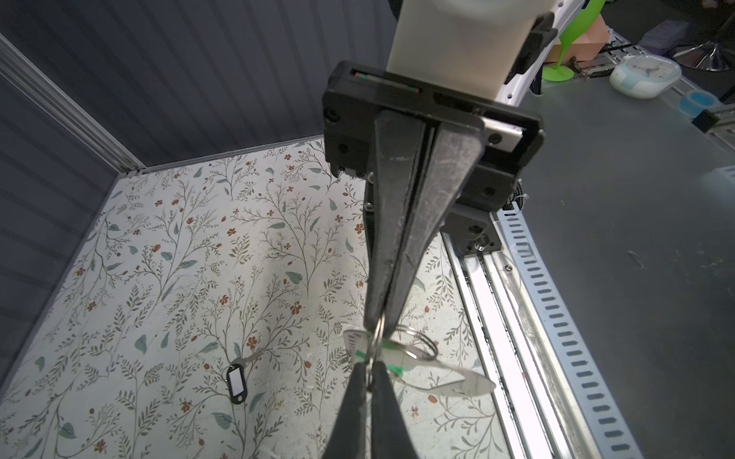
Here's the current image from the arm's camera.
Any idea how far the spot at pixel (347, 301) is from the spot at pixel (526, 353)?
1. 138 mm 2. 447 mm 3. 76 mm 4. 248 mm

4. 248 mm

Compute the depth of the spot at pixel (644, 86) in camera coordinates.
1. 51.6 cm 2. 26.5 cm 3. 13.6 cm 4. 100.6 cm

1. 51.6 cm

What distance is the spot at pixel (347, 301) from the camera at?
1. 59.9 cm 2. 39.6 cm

2. 39.6 cm

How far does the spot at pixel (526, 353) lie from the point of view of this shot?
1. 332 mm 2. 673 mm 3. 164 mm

1. 332 mm

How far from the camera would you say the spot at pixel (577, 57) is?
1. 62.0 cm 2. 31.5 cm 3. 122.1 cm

1. 62.0 cm

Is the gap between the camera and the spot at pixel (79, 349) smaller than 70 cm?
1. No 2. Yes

2. Yes

